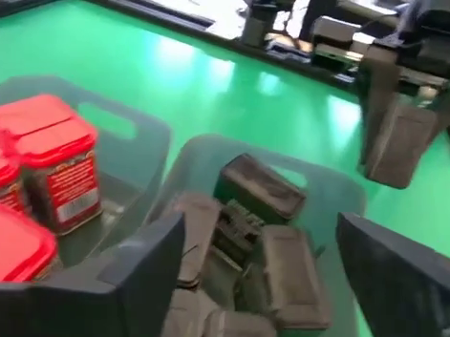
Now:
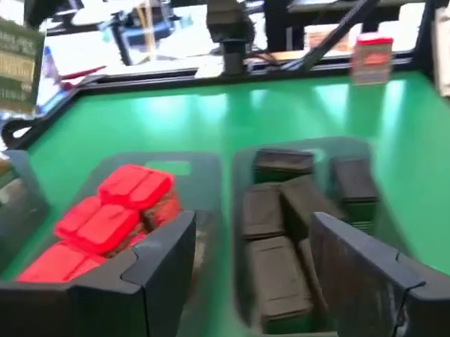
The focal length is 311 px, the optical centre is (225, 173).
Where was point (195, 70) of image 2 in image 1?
[211, 22]
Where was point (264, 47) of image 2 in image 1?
[295, 35]
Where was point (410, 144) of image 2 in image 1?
[405, 206]
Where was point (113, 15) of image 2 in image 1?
out of view
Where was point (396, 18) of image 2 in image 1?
hidden
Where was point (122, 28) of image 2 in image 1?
out of view
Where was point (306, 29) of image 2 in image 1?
hidden
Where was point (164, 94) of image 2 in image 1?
[164, 35]
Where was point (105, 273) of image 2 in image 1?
on the gripper
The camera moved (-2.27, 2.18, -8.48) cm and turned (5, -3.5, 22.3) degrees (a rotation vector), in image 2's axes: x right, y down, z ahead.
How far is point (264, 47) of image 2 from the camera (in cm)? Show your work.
Same point in image 1: (295, 35)
Lens distortion: small
Without the rotation = (295, 35) rotated by (-5, 3.5, -22.3) degrees = (260, 45)
Parallax in x = 260 − 264 = -4 px, too small to triangulate
Depth by eye ≈ 96.5 cm
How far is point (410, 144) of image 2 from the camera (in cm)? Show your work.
Same point in image 1: (405, 206)
Lens distortion: small
Without the rotation = (405, 206) rotated by (-5, 3.5, -22.3) degrees = (436, 157)
Parallax in x = 436 − 410 = 26 px
Pixels from centre = 436 − 225 = 211 px
Depth = (focal length × move right − pixels from centre × move ahead) / parallax = (311 × (-2.27) − 211 × (-8.48)) / 26 = (-705.97 − (-1789.28)) / 26 = 1083.31 / 26 = 41.7 cm
